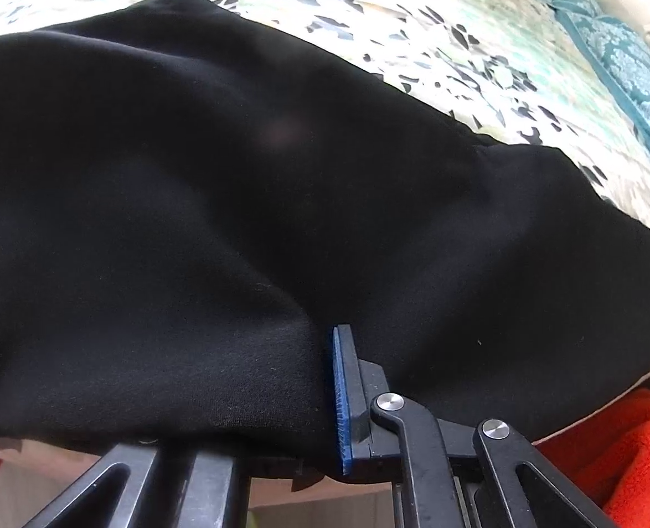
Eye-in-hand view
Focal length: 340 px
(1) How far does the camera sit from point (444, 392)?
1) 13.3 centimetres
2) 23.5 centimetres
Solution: 1
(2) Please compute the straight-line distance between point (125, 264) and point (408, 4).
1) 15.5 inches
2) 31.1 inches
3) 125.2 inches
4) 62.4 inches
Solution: 1
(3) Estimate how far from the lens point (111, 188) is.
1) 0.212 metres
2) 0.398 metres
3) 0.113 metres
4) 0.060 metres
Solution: 3
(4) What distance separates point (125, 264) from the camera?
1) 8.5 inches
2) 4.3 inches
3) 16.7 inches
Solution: 2
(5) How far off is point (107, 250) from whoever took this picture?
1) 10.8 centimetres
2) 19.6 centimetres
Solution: 1
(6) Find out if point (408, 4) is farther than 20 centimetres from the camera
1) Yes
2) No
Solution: 1
